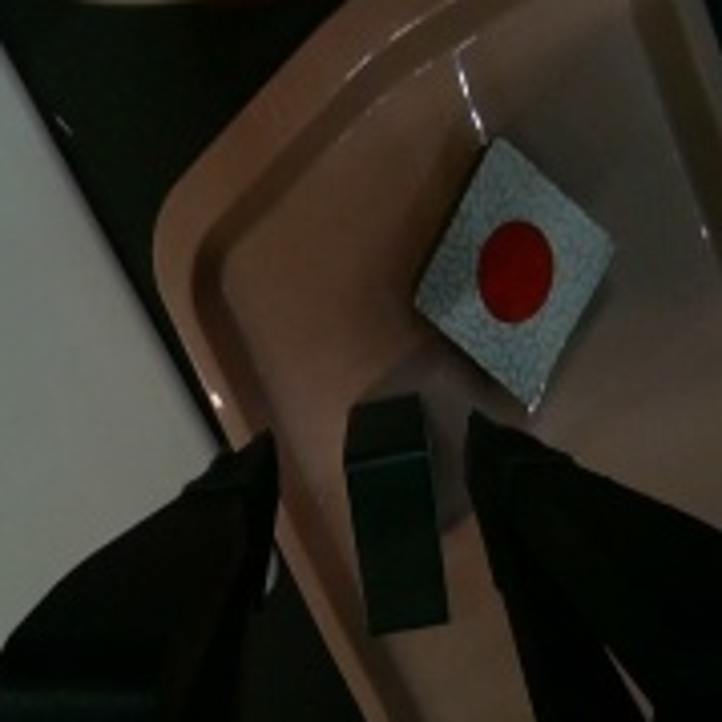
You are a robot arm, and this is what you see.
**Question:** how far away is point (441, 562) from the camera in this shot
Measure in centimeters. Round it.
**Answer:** 15cm or so.

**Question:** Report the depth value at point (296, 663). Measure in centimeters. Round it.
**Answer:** Estimated at 19cm.

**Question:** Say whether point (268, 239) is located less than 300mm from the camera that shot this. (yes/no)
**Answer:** yes

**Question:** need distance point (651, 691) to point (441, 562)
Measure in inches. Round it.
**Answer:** Just about 3in.

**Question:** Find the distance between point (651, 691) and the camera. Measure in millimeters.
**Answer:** About 75mm from the camera.

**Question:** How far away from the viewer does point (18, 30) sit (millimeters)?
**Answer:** Its depth is about 161mm.

